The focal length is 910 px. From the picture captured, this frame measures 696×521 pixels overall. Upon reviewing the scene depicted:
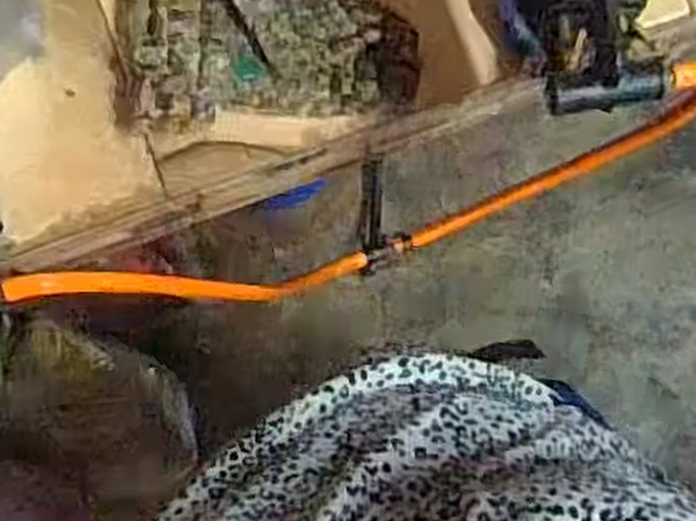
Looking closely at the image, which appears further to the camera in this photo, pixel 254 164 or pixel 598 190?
pixel 598 190

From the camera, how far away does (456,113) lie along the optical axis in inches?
27.38

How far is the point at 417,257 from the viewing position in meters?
1.400

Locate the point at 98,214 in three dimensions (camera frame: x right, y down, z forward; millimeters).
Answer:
(-180, -32, 667)

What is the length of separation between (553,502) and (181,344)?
1069 millimetres

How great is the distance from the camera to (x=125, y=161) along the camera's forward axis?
0.677m

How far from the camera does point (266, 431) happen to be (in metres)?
0.418

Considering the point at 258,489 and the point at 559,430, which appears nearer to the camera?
the point at 258,489

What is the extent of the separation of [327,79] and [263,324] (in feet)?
2.472

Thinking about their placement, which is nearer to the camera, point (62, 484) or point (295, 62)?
point (295, 62)

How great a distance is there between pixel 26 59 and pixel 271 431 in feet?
1.268

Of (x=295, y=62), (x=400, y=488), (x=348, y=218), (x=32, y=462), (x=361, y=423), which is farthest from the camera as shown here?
(x=348, y=218)

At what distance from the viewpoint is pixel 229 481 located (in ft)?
1.295

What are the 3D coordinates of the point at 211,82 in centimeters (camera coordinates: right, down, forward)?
(-9.4, -12.2, 64.2)

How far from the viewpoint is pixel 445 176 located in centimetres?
147.0

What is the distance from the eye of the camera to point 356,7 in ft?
2.132

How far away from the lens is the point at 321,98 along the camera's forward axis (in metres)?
0.660

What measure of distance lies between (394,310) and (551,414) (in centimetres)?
97.3

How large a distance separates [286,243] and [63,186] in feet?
2.475

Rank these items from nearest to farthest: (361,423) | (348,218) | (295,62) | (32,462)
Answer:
(361,423)
(295,62)
(32,462)
(348,218)

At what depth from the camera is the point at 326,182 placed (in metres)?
1.406

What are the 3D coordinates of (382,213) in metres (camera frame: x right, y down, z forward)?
(0.056, -0.073, 1.459)

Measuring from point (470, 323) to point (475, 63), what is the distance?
749mm
